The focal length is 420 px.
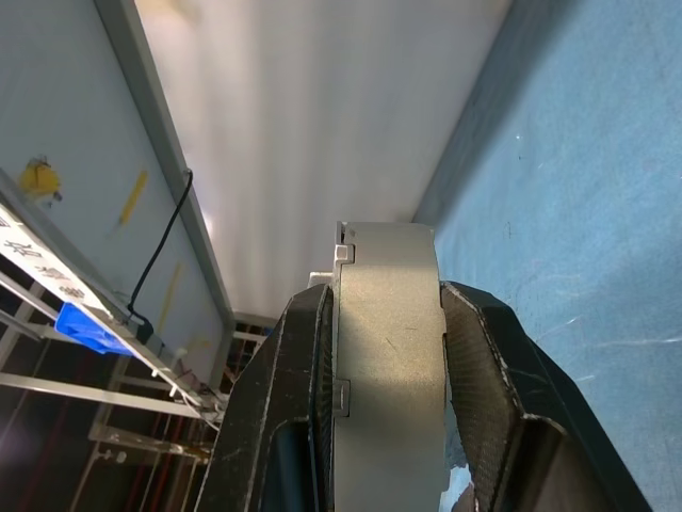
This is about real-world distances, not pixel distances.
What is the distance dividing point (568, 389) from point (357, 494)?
0.147ft

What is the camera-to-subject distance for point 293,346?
0.233ft

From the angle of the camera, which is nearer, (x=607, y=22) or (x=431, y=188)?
(x=607, y=22)

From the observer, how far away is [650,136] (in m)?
0.211

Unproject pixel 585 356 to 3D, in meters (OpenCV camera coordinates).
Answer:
(0.135, 0.053, 0.227)

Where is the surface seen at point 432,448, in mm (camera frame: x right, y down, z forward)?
(19, 37, 82)

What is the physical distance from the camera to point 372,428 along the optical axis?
84 millimetres

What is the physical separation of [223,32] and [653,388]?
591 millimetres

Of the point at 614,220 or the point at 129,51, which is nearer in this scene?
the point at 614,220

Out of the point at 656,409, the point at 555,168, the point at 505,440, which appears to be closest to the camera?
the point at 505,440

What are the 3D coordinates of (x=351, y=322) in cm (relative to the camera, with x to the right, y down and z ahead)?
(0.3, 1.4, 9.1)

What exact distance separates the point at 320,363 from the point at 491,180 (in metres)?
0.406

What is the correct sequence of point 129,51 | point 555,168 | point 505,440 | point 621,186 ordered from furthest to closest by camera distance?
1. point 129,51
2. point 555,168
3. point 621,186
4. point 505,440

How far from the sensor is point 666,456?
0.544 ft

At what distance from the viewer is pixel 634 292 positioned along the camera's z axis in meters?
0.202

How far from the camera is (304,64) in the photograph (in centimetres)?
58.5

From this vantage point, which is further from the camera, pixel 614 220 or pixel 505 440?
pixel 614 220

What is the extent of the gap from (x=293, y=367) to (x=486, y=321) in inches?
1.35

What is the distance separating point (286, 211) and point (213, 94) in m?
0.282

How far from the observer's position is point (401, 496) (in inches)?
3.21

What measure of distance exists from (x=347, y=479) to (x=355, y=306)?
0.114 feet

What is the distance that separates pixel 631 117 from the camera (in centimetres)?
22.7

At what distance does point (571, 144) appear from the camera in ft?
0.933
